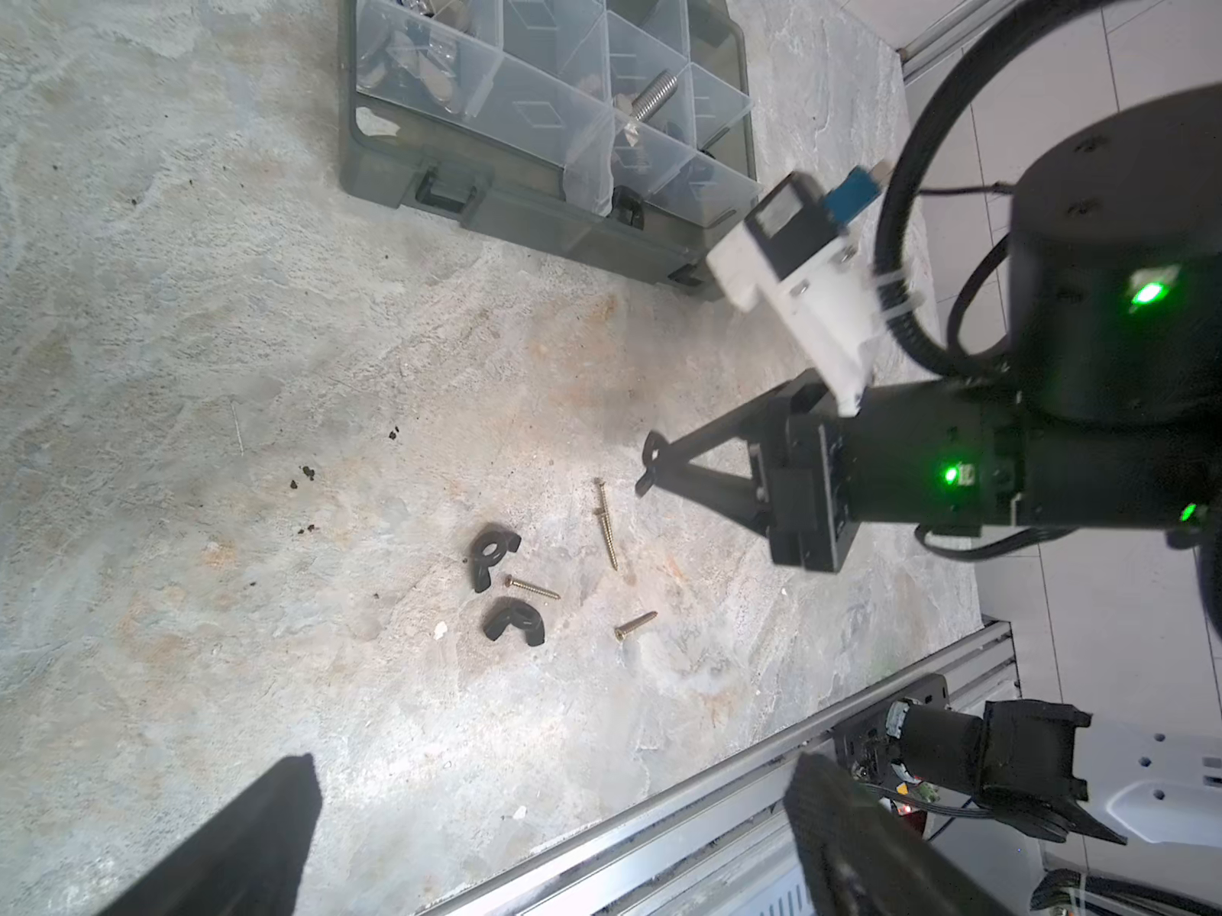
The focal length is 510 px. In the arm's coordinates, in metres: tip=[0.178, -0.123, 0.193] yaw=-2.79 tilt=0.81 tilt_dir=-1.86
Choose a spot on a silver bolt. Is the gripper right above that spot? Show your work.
Silver bolt: at (646, 100)
Where the gripper would land: (343, 654)
Offset right in the picture: about 0.177 m
Offset up in the picture: about 0.348 m
Picture right, in the arm's axes = (cos(yaw), sin(yaw)) = (cos(-2.79), sin(-2.79)) = (-0.939, -0.344)
Picture up, in the arm's axes = (-sin(yaw), cos(yaw)) = (0.344, -0.939)
Move = offset right * picture right + offset up * picture up = 0.177 * (-0.939, -0.344) + 0.348 * (0.344, -0.939) = (-0.046, -0.388) m
New position = tip + move = (0.178, -0.123) + (-0.046, -0.388) = (0.132, -0.511) m
Length of the move = sqrt((-0.046)^2 + (-0.388)^2) = 0.391 m
Lined up (within 0.02 m)? 0.391 >= 0.02, so no
